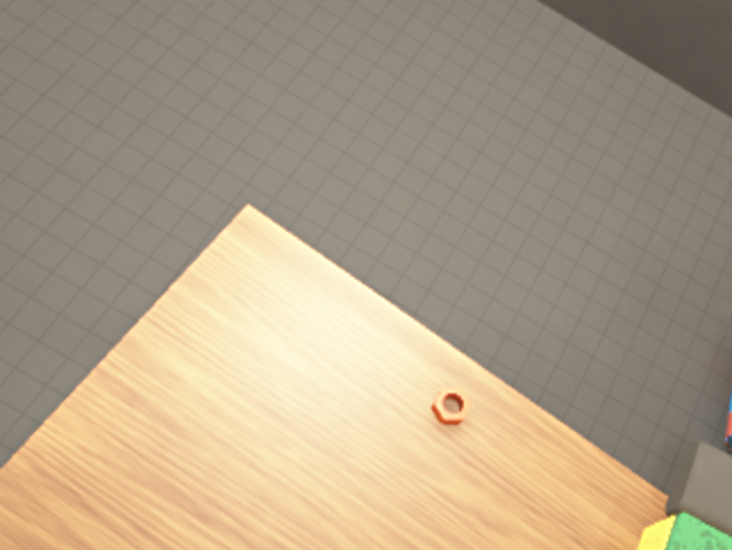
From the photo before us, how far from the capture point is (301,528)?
1.318 feet

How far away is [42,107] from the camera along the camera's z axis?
47.5 centimetres

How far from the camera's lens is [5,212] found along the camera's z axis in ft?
1.470

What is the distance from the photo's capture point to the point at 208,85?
0.497 meters

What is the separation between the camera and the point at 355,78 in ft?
1.691
